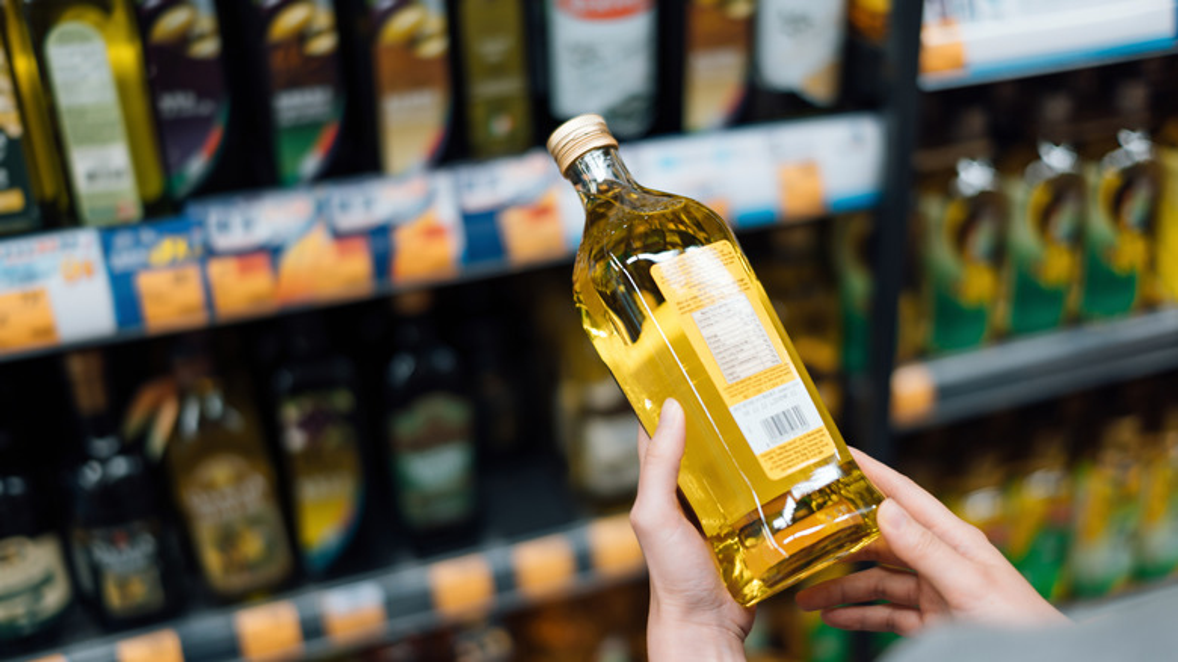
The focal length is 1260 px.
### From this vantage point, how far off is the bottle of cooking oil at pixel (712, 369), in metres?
0.753 metres

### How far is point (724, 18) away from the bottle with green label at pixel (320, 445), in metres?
0.483 metres

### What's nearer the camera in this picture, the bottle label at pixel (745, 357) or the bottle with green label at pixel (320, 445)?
the bottle label

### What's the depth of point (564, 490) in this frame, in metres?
1.197 metres

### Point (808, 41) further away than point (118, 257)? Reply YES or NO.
YES

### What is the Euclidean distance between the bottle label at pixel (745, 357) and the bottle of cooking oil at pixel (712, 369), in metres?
0.022 metres

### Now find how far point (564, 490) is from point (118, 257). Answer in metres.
0.478 metres

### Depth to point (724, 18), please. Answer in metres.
1.034 metres

